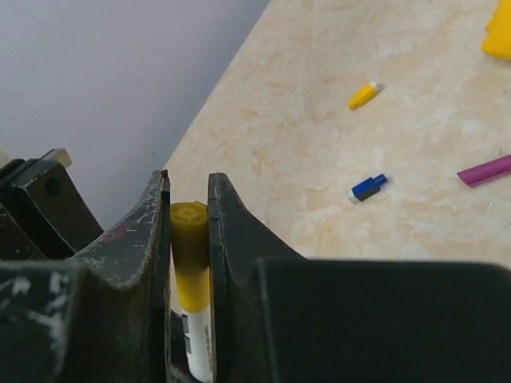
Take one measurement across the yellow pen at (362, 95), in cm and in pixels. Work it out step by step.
Actual size ≈ 4.1 cm
Opposite edges: (348, 106), (379, 84)
Apparent size = sqrt((379 - 348)^2 + (106 - 84)^2) = 38 px
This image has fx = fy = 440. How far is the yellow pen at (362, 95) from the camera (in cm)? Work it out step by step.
Distance = focal length * actual size / apparent size = 440 * 4.1 / 38 = 47.5 cm
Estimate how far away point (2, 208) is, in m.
0.17
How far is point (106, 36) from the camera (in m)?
0.72
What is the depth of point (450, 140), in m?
0.40
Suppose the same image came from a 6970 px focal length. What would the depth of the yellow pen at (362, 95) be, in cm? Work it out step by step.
Distance = focal length * actual size / apparent size = 6970 * 4.1 / 38 = 752.0 cm
